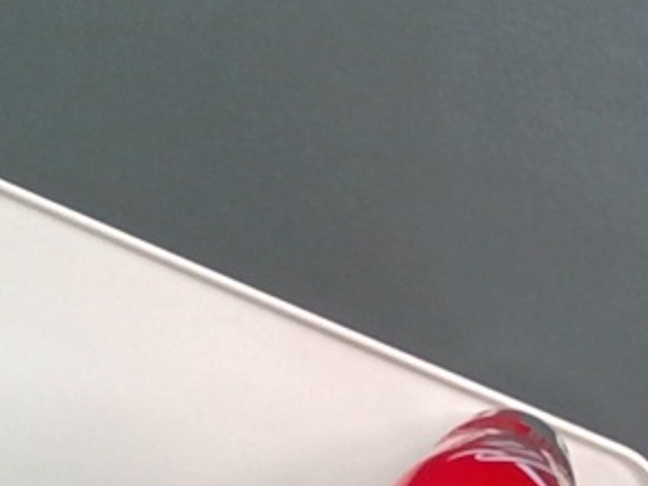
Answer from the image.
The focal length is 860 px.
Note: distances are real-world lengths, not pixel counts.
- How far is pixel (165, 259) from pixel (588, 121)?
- approx. 17.3 centimetres
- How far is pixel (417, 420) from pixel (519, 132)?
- approx. 12.0 centimetres
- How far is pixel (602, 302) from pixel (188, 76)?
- approx. 18.4 centimetres
